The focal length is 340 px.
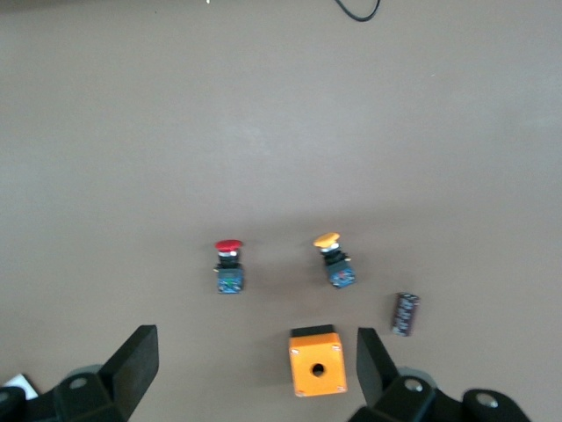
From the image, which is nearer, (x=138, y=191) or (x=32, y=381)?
(x=138, y=191)

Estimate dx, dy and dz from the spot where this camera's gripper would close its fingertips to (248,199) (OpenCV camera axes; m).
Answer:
(-0.044, -0.080, 0.365)

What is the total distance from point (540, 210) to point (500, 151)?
0.114 metres

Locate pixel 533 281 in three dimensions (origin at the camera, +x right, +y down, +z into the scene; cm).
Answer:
(40.0, 11.1, 53.7)

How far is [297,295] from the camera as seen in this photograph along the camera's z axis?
54.6 centimetres

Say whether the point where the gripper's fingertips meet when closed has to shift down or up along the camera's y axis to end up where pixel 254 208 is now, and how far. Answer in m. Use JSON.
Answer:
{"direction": "up", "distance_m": 0.065}

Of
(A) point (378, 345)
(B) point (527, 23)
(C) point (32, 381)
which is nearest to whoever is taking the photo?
(A) point (378, 345)

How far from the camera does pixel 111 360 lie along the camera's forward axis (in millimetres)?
121

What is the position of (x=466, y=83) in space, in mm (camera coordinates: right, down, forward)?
(275, -192, 505)

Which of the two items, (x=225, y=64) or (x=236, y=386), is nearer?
(x=225, y=64)

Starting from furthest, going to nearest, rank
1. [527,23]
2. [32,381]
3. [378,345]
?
[32,381], [527,23], [378,345]

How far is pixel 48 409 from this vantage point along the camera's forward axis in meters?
0.100

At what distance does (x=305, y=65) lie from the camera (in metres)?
0.505

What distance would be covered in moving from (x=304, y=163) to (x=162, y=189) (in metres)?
0.224

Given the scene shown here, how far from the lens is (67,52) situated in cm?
50.7

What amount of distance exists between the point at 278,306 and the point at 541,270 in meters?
0.422

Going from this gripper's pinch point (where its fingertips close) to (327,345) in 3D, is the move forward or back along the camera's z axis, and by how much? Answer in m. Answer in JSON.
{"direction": "forward", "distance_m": 0.326}

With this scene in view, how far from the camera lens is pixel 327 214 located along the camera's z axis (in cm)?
53.0

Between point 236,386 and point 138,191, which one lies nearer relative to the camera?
point 138,191

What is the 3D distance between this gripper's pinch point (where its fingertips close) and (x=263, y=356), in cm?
43.2

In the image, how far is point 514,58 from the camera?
0.500 m

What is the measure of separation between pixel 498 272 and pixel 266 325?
0.381 m

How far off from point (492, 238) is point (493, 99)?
0.697 ft

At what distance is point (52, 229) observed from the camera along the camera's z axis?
1.764 ft

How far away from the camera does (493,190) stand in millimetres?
522

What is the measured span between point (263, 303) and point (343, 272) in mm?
140

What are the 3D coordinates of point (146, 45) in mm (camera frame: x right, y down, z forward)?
(-205, -250, 504)
